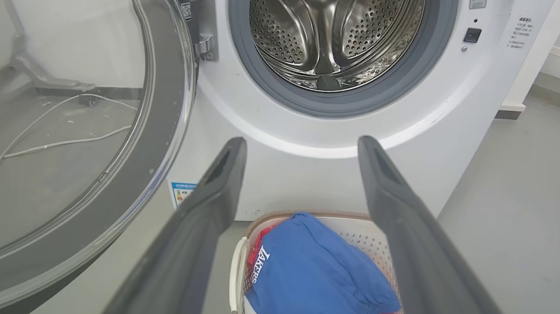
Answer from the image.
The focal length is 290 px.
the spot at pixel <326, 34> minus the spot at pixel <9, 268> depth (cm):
51.4
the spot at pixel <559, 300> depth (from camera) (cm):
57.1
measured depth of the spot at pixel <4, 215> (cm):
27.6
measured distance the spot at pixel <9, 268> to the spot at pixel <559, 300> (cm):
91.4
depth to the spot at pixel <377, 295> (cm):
48.6
